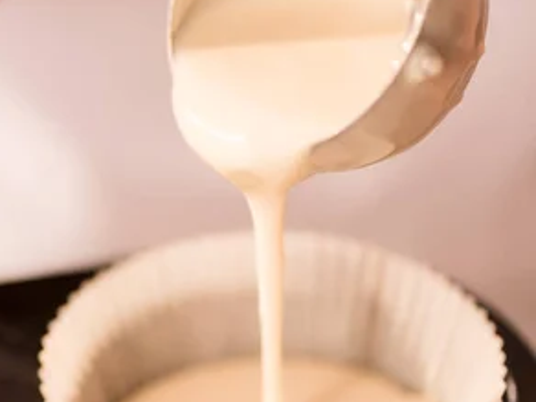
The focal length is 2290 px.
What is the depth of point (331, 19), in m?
0.351
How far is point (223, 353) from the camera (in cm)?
41.3
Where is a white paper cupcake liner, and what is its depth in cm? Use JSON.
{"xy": [224, 325], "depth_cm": 41.0}
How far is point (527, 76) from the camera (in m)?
0.455
